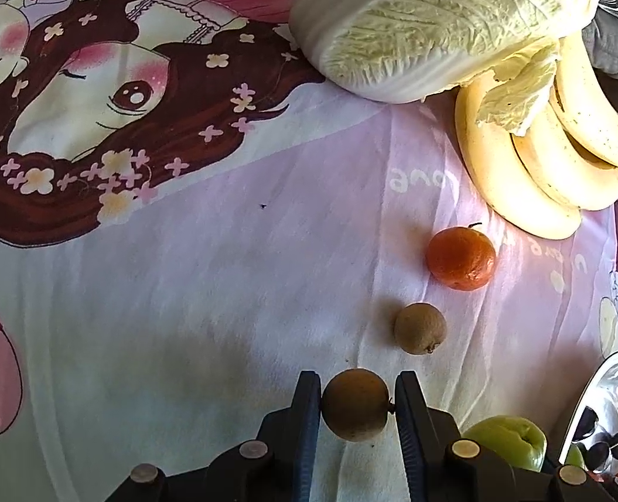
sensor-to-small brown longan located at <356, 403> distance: 4.2 inches
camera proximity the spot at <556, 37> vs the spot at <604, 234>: The spot at <556, 37>
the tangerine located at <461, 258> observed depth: 6.5 inches
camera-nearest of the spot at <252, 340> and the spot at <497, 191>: The spot at <252, 340>
